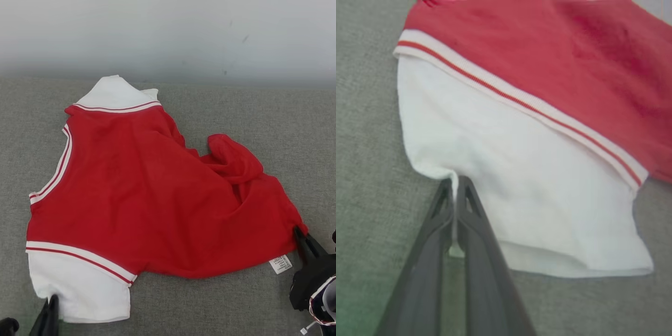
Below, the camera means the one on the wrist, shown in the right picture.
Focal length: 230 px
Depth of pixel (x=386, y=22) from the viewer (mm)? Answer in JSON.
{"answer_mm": 140}
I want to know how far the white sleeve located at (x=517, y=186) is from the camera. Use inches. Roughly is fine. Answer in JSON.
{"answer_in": 5}
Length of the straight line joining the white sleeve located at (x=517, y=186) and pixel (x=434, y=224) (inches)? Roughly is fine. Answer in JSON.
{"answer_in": 2}
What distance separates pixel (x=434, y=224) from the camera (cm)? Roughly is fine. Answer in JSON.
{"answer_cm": 8}
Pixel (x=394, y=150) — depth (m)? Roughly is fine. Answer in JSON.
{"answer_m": 0.10}
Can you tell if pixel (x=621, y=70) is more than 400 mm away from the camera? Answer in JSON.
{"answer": false}
